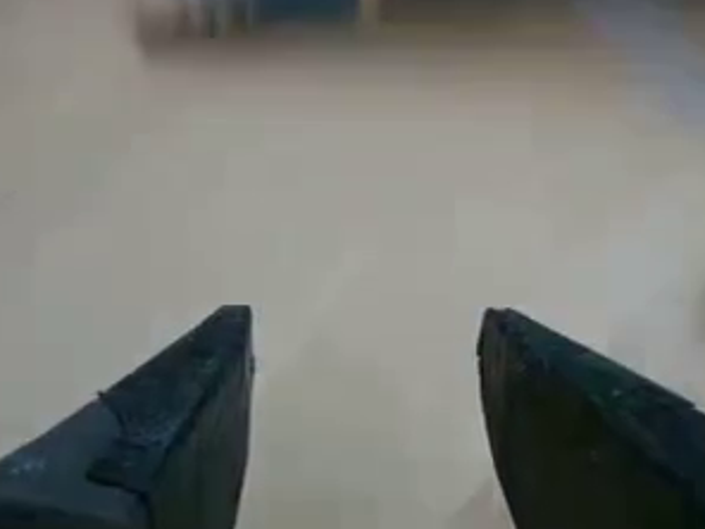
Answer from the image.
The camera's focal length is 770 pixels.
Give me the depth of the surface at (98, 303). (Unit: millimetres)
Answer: roughly 158 millimetres
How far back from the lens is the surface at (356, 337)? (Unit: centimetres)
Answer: roughly 16.1 centimetres
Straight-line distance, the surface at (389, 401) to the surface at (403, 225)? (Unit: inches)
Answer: roughly 1.5 inches
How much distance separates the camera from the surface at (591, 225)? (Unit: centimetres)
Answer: roughly 17.4 centimetres
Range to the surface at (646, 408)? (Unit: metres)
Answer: roughly 0.076 metres
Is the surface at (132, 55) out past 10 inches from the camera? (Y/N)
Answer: N
